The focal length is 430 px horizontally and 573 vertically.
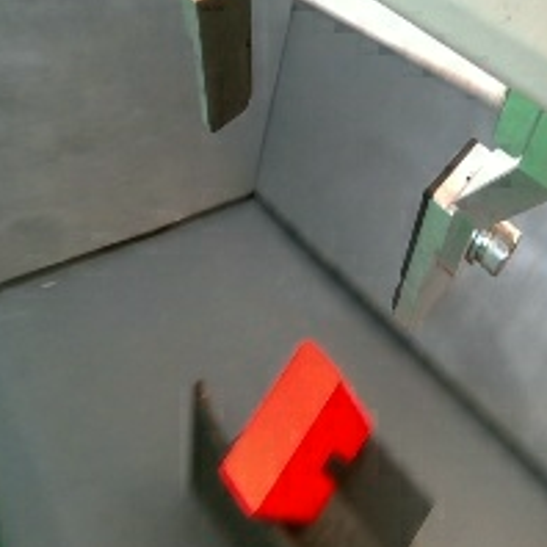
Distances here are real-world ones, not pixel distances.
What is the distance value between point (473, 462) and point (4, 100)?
460 mm

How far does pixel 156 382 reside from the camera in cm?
34.2

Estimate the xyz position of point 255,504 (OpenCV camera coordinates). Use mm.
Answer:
(-8, 79, 197)

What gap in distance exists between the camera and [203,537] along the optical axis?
27.3 centimetres

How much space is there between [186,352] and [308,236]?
0.592 ft

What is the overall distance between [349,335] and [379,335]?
0.032 m

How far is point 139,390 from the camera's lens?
1.095 feet

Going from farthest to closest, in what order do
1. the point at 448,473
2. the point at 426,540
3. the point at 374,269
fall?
the point at 374,269, the point at 448,473, the point at 426,540

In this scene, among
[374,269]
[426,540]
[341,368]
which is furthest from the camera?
[374,269]

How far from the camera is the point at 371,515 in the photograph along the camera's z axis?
11.23 inches

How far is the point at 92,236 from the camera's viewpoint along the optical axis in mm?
416

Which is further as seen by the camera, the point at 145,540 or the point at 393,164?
the point at 393,164

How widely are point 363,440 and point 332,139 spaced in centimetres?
30.1

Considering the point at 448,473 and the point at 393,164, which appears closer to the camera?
the point at 448,473

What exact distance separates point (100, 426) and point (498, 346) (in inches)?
12.96

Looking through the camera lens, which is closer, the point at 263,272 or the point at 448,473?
the point at 448,473

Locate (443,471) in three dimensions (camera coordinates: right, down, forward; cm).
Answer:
(13.3, 11.6, 33.3)

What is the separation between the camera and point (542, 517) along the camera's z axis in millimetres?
320

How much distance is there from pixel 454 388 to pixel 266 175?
0.921 ft

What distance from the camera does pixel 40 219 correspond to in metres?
0.390

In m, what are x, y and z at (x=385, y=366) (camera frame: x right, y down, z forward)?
(0.103, 0.064, 0.395)

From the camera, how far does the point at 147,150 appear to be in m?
0.454

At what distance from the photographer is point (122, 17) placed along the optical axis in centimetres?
45.0
